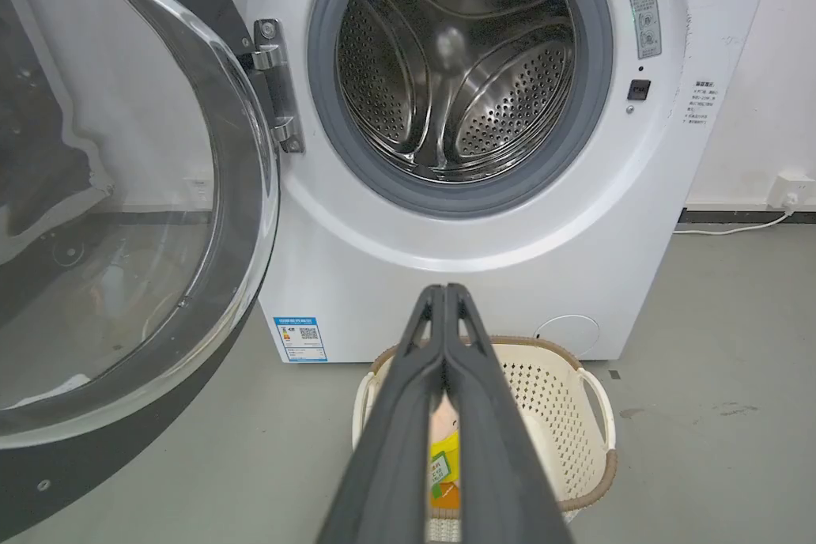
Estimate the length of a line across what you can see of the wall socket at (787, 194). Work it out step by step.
True size ≈ 10.5 cm
Endpoints: (780, 209), (798, 173)
Size in the image = √((798 - 780)² + (209 - 173)²) = 40 px
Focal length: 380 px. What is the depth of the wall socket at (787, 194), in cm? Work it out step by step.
Depth = focal length × true size / size in the image = 380 × 10.5 / 40 = 99.8 cm
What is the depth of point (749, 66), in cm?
88.5
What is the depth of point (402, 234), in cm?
54.6
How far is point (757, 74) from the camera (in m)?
0.90
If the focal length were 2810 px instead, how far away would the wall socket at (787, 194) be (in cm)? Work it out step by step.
Depth = focal length × true size / size in the image = 2810 × 10.5 / 40 = 737.6 cm
